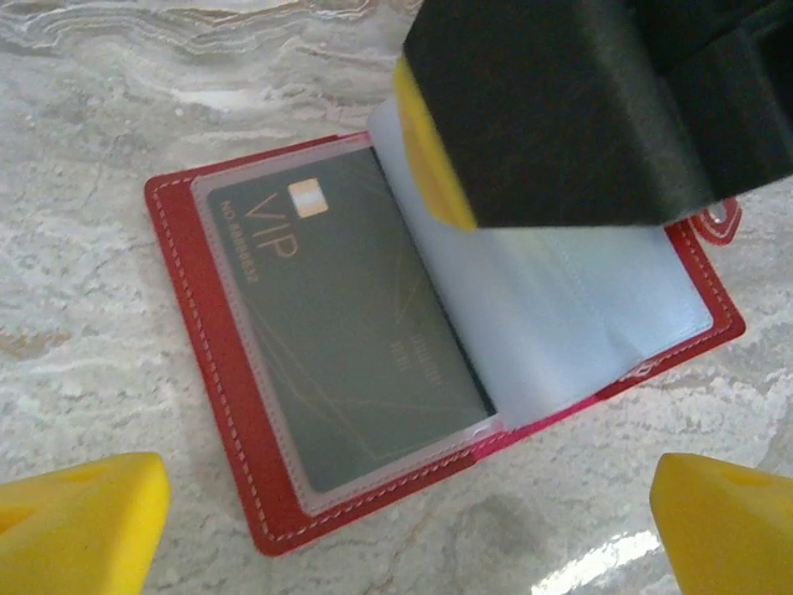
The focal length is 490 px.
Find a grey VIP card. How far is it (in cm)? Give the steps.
Pixel: (373, 381)
Edge pixels: (275, 173), (404, 455)
Size in pixels = sqrt((404 - 275)^2 + (455 - 173)^2) = 310 px
Real size: about 8.6 cm
Distance = focal length * real size / size in pixels = 490 * 8.6 / 310 = 13.6 cm
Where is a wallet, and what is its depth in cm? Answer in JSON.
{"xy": [381, 346], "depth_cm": 13.2}
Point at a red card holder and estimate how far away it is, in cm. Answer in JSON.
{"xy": [281, 527], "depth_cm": 11.9}
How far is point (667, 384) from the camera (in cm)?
14.9
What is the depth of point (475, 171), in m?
0.086
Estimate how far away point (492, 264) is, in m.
0.135
